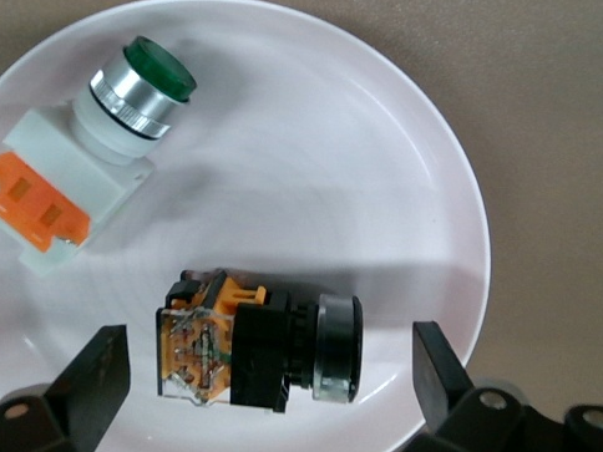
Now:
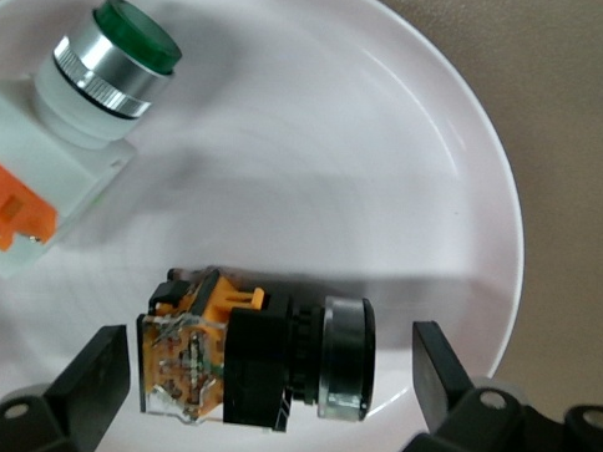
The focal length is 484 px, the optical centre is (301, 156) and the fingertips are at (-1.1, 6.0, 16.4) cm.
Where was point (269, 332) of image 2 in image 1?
[270, 324]
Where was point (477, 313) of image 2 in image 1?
[453, 305]
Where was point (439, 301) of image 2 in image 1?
[419, 295]
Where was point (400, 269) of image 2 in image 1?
[385, 267]
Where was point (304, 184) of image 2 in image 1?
[301, 195]
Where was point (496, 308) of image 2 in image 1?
[469, 301]
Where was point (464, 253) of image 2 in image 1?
[440, 254]
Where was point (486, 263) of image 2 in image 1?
[460, 262]
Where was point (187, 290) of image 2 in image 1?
[198, 289]
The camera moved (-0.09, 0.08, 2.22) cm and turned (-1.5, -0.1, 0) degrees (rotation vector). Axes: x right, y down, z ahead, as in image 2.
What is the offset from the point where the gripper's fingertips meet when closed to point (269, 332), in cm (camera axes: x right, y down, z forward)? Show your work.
Match in image 1: (270, 324)
Lens distortion: small
Corrected for the turn = (270, 324) rotated by (1.5, 0.1, 0) degrees = (271, 310)
Disparity in y = 310 - 332 = -22 px
Pixels from centre = 310 - 156 = 154 px
Depth = (focal length * move down - pixels from centre * move ahead) / disparity = (484 * 0.08 - 154 * 2.22) / (-22) = (38.72 - 341.88) / (-22) = -303.16 / (-22) = 13.8 cm
Right of the camera = (x - centre x) * depth / focal length = (269 - 301) * 13.8 / 484 = -0.9 cm
Down from the camera = (y - centre y) * depth / focal length = (332 - 156) * 13.8 / 484 = 5.0 cm
Offset = (right, down, depth) - fingertips = (-0.9, 5.0, 13.8) - (-1.1, 6.0, 16.4) = (0.2, -1.0, -2.6) cm
Is that point where the fingertips would close? maybe
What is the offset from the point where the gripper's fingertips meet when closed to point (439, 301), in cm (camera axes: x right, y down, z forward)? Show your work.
Match in image 1: (419, 295)
Lens distortion: small
Corrected for the turn = (419, 295) rotated by (1.5, 0.1, 0) degrees = (419, 281)
Disparity in x = 419 - 439 = -20 px
Pixels from centre = 419 - 301 = 118 px
Depth = (focal length * move right - pixels from centre * move ahead) / disparity = (484 * (-0.09) - 118 * 2.22) / (-20) = (-43.56 - 261.96) / (-20) = -305.52 / (-20) = 15.3 cm
Right of the camera = (x - centre x) * depth / focal length = (439 - 301) * 15.3 / 484 = 4.4 cm
Down from the camera = (y - centre y) * depth / focal length = (301 - 156) * 15.3 / 484 = 4.6 cm
Offset = (right, down, depth) - fingertips = (4.4, 4.6, 15.3) - (-1.1, 6.0, 16.4) = (5.5, -1.4, -1.1) cm
Is that point where the fingertips would close? no
